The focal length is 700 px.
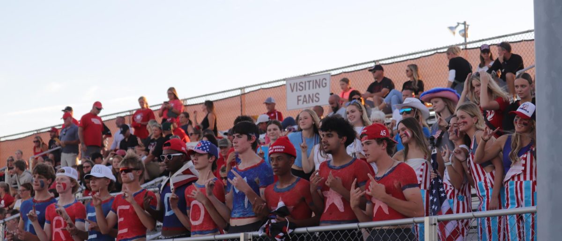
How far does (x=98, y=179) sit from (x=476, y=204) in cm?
448

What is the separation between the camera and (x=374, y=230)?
541cm

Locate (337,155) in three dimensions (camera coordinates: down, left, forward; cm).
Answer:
(30, -49, 606)

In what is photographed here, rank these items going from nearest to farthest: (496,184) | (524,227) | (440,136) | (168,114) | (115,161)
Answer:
1. (524,227)
2. (496,184)
3. (440,136)
4. (115,161)
5. (168,114)

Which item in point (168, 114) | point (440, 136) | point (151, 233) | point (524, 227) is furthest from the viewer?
point (168, 114)

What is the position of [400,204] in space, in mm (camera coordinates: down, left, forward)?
(646, -922, 5383)

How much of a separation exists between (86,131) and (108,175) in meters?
7.52

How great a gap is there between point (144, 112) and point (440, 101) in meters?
9.08

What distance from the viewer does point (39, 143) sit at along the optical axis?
18438 millimetres

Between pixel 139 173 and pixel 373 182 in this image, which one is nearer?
pixel 373 182

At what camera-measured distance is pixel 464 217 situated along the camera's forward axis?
4641mm

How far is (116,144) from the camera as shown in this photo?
1627 cm

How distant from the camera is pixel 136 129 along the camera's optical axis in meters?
15.8

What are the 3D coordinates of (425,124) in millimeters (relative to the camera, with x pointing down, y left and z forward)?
(44, -1691, 8148)

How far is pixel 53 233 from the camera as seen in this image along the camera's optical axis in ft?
27.5

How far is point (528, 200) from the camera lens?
5742mm

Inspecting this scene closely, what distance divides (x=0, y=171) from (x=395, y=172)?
16048 millimetres

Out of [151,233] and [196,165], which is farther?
[151,233]

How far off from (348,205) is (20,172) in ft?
33.5

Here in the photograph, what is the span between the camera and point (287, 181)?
624 centimetres

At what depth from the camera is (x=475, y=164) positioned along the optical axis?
621 cm

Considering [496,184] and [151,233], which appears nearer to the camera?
[496,184]

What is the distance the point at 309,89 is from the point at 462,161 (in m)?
7.07
